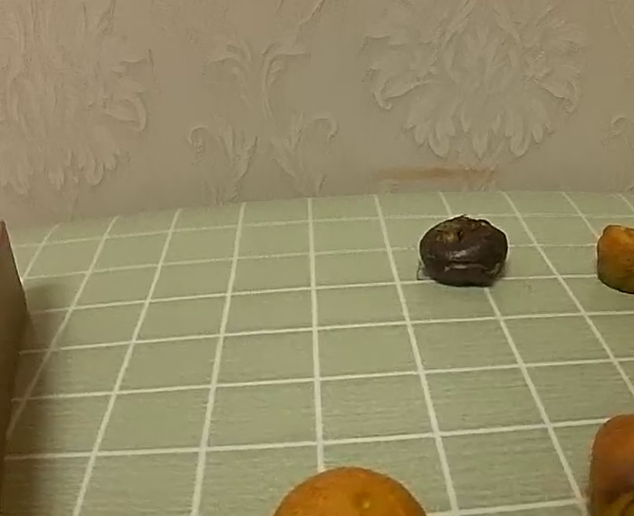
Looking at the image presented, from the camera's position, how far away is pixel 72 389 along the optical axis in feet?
0.80

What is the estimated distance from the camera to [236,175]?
0.42 meters

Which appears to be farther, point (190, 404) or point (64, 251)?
point (64, 251)

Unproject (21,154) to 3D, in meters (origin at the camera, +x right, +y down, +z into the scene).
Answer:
(-0.189, -0.073, 0.405)

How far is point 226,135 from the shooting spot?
16.14 inches

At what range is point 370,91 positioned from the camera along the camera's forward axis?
0.40m

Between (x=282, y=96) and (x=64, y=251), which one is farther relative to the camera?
(x=282, y=96)

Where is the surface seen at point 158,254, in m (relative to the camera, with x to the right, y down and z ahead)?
(-0.081, -0.003, 0.345)

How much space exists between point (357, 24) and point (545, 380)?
244mm

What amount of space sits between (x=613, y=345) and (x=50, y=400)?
221 mm

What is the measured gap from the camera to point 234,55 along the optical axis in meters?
0.39

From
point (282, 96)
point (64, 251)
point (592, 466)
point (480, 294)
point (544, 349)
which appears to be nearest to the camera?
point (592, 466)

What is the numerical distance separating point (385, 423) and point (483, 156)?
0.25 metres

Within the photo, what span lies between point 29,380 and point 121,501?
0.288 feet

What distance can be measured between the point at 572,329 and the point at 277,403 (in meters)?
0.12

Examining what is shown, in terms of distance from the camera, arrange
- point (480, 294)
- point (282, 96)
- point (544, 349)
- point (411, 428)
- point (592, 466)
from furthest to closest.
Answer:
point (282, 96) → point (480, 294) → point (544, 349) → point (411, 428) → point (592, 466)

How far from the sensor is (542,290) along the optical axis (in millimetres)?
292

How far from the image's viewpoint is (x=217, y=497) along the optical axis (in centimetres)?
19.0

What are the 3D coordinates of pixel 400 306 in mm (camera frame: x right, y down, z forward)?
(35, 20, 284)

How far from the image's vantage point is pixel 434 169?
421 millimetres

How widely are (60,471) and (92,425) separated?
24mm

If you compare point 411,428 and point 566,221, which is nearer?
point 411,428

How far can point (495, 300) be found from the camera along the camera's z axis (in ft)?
0.94
